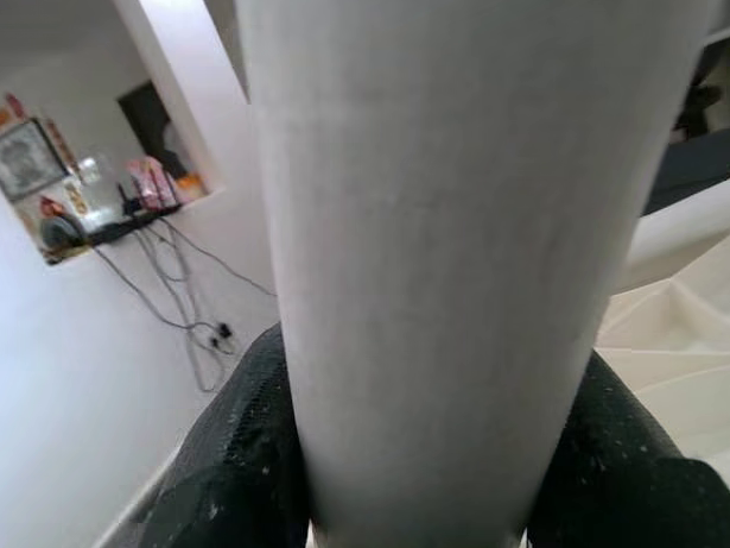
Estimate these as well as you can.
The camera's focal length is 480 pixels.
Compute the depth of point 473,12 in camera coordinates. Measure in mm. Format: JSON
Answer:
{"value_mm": 40}
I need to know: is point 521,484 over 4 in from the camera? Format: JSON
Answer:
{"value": false}
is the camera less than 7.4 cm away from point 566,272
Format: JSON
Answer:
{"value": true}
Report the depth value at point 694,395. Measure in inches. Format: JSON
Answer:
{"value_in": 10.1}
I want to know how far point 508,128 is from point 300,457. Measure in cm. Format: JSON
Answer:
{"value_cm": 4.9}
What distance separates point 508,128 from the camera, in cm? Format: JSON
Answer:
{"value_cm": 4.4}
